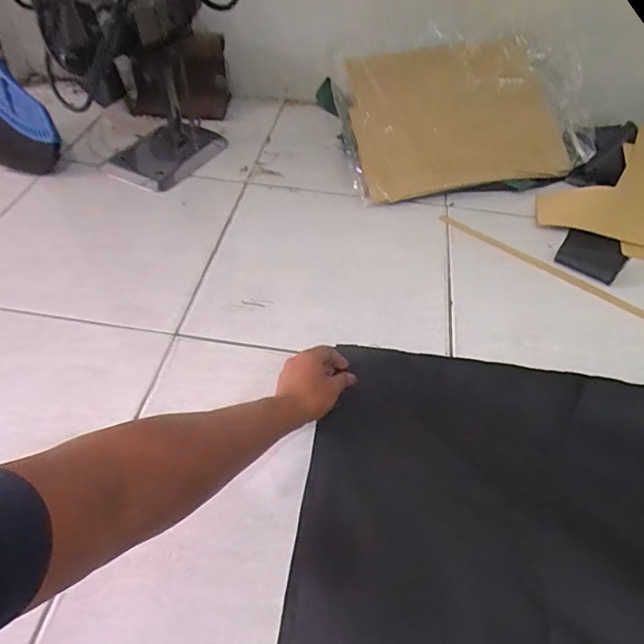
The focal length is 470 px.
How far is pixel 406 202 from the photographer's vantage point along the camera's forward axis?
2.946 feet

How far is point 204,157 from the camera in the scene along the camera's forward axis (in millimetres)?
991

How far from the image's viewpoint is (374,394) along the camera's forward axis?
0.603 meters

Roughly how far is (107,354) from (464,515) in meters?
0.515

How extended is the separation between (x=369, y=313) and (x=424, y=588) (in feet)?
1.203

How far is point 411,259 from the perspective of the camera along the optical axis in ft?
2.610

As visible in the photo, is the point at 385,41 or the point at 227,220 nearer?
the point at 227,220

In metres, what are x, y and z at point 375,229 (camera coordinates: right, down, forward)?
(0.098, -0.169, 0.850)

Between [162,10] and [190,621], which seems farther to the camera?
[162,10]

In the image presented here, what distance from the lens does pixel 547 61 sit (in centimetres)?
94.0

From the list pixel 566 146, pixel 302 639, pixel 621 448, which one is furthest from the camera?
pixel 566 146

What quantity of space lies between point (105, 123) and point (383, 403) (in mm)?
908

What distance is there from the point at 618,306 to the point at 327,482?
0.535m

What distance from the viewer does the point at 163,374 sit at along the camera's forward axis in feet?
2.063

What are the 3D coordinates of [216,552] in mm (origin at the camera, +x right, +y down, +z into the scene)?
(-111, 242, 490)

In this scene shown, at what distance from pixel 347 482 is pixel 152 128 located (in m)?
0.876

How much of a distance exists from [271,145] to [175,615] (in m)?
0.881

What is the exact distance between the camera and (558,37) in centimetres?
92.1

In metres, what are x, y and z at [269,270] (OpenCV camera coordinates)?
(-0.088, -0.085, 0.780)

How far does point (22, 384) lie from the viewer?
615 millimetres

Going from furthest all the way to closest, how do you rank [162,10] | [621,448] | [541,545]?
1. [162,10]
2. [621,448]
3. [541,545]

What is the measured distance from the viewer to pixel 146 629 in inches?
17.68
